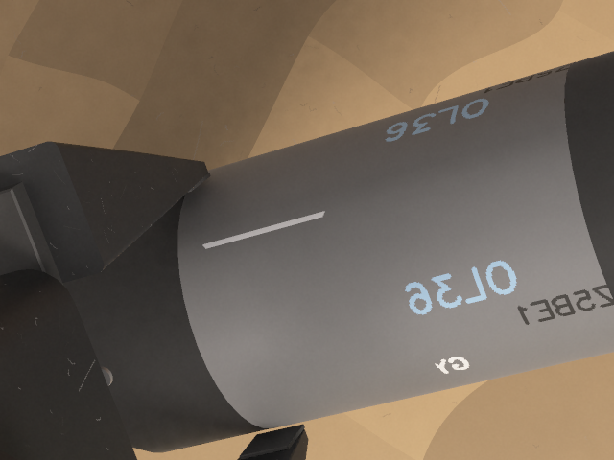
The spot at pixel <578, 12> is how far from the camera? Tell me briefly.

I'd estimate 22.5 inches.

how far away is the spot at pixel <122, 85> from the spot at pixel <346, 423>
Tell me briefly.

The distance is about 5.4 inches.

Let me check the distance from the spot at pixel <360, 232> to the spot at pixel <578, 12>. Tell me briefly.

~7.1 inches

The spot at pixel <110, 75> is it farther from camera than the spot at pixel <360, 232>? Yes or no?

yes

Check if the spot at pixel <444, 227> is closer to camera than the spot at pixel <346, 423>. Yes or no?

yes

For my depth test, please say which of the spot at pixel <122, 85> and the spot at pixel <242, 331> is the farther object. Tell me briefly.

Looks like the spot at pixel <122, 85>.

